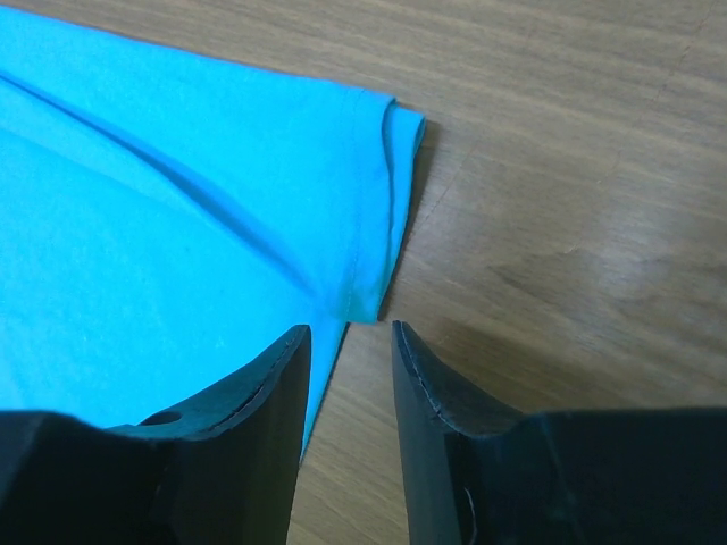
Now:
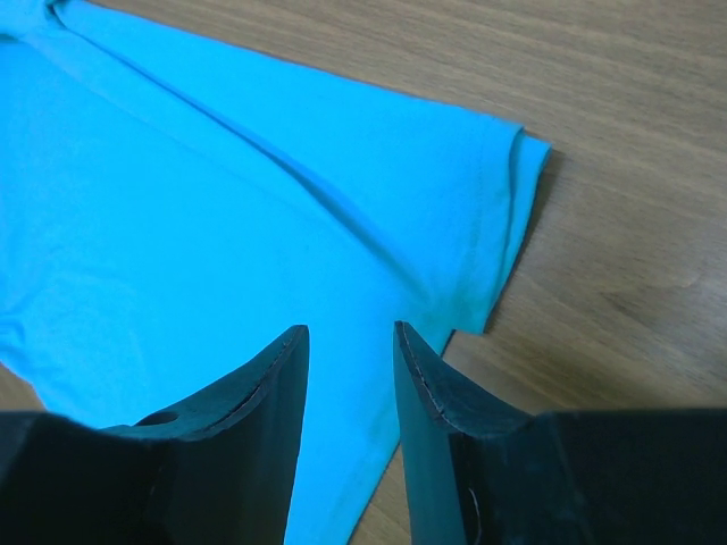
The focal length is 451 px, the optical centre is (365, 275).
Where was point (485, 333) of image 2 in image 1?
[379, 321]
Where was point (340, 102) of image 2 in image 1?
[204, 85]
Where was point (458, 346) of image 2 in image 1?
[354, 339]
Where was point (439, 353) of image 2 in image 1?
[335, 349]
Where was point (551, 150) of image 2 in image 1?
[425, 121]
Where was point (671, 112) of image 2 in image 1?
[538, 75]
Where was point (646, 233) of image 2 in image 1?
[526, 201]
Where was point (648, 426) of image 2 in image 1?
on the gripper
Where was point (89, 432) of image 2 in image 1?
on the gripper
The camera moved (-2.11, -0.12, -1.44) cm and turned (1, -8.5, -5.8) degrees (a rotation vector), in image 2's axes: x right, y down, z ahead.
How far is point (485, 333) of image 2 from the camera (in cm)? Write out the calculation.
In image 1: (379, 321)
Lens distortion: small
Corrected for the turn = (379, 321) rotated by (-1, 8.5, 5.8) degrees = (442, 334)
Disparity in x = 442 - 485 = -43 px
Pixels from centre = 442 - 365 = 77 px
Depth = (focal length × move right - pixels from centre × move ahead) / disparity = (451 × (-2.11) - 77 × (-1.44)) / (-43) = (-951.61 - (-110.88)) / (-43) = -840.73 / (-43) = 19.6 cm
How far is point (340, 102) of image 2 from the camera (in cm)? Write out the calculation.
In image 1: (204, 85)
Lens distortion: small
Corrected for the turn = (204, 85) rotated by (-1, 8.5, 5.8) degrees = (295, 90)
Disparity in x = 295 - 340 = -45 px
Pixels from centre = 295 - 365 = -70 px
Depth = (focal length × move right - pixels from centre × move ahead) / disparity = (451 × (-2.11) - (-70) × (-1.44)) / (-45) = (-951.61 - 100.8) / (-45) = -1052.41 / (-45) = 23.4 cm
